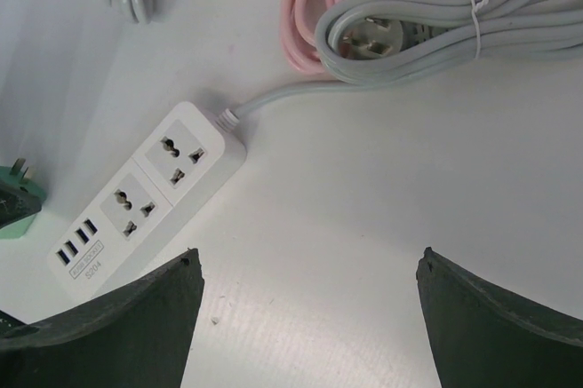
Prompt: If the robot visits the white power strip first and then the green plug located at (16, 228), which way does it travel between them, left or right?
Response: Left.

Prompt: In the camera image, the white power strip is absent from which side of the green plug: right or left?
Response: Left.

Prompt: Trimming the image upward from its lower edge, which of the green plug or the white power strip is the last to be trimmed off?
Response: The white power strip.

